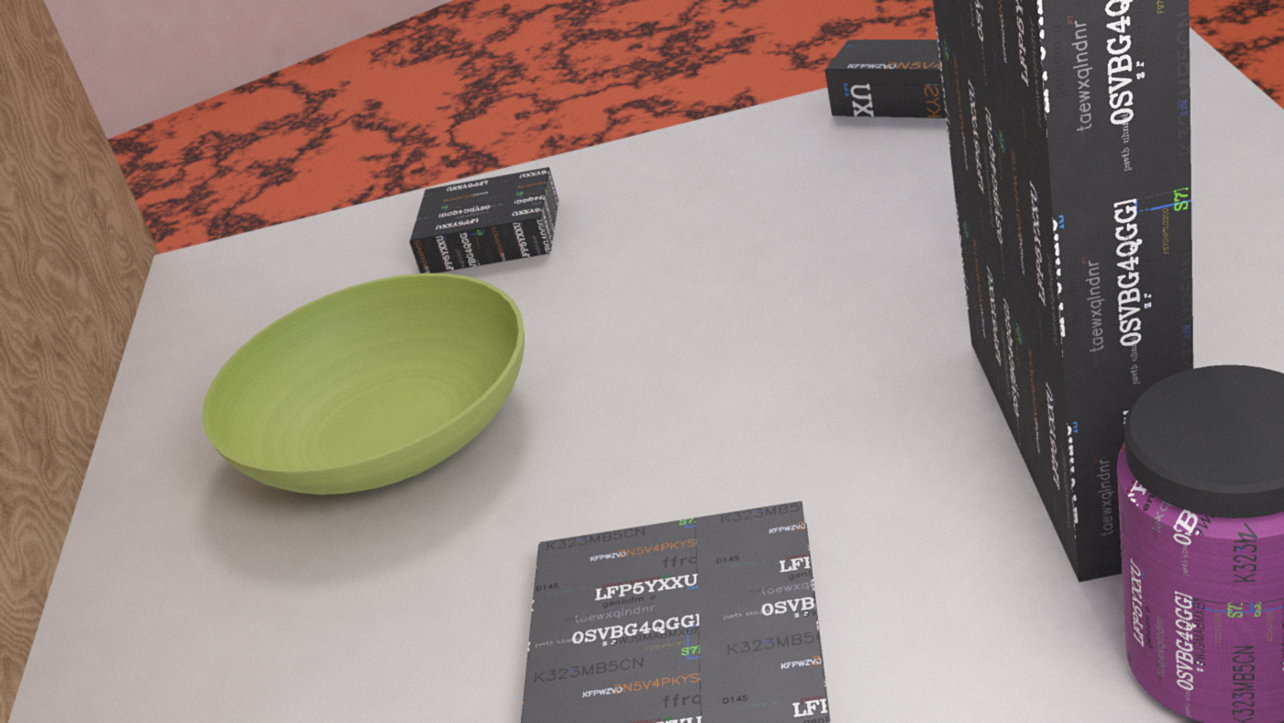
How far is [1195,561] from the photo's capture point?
0.533 meters

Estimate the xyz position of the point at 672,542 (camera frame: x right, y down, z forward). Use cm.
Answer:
(1.4, 8.5, 71.2)

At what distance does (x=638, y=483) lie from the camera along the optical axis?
2.552 ft

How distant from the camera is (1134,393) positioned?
1.973ft

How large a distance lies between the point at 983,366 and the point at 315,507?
362mm

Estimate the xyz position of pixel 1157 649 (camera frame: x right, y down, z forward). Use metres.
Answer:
(0.194, 0.108, 0.573)

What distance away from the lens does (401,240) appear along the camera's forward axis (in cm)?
105.1

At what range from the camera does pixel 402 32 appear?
10.534 ft

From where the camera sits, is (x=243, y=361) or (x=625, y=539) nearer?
(x=625, y=539)

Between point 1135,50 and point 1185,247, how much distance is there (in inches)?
3.35

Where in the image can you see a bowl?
(367, 383)

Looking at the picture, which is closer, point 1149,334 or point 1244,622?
point 1244,622

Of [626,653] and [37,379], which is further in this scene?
[37,379]

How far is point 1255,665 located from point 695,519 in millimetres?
262

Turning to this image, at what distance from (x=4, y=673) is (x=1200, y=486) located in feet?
1.829

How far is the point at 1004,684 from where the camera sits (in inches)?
24.44

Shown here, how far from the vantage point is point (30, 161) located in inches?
36.51

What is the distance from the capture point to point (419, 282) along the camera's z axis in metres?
0.907
